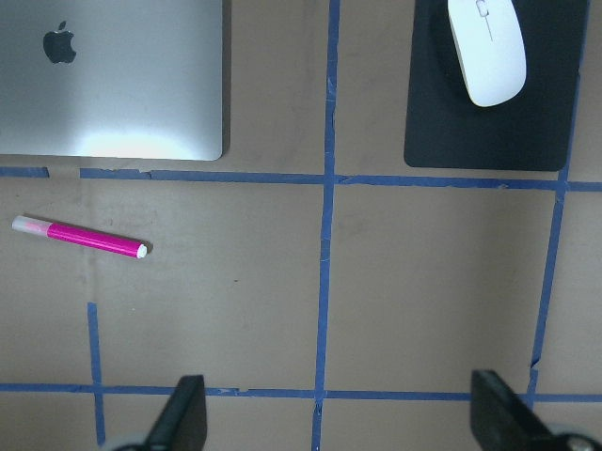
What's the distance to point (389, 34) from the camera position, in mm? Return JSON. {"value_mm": 415}
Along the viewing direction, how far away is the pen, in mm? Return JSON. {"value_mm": 439}
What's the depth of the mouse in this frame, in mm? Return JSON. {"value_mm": 396}
